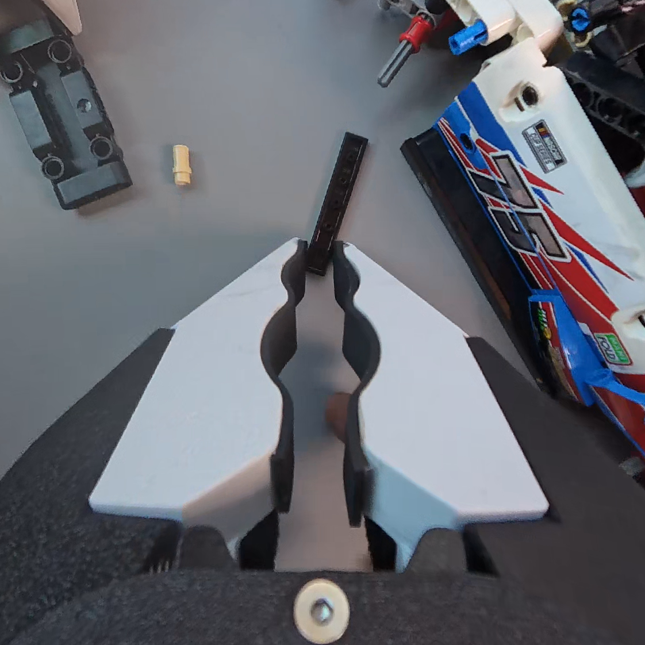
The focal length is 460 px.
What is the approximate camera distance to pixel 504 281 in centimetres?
15.0

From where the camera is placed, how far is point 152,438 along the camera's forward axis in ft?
0.24

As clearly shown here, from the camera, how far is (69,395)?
0.15 metres

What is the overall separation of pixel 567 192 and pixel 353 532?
124 mm

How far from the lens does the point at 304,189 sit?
0.15 meters

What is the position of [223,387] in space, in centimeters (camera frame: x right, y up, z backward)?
(-1.8, -1.1, -8.4)

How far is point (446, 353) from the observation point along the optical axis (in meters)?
0.09

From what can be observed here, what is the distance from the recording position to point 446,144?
5.70 inches

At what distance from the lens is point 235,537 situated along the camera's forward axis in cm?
7.5

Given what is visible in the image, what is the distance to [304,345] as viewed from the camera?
15.6 cm

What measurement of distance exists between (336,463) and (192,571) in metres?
0.10

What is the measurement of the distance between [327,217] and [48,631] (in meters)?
0.12

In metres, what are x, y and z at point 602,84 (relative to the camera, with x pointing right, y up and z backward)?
(0.063, 0.053, -0.099)

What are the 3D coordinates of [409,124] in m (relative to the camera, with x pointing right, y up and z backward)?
(0.030, 0.067, -0.152)

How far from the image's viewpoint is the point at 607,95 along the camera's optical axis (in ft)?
0.32
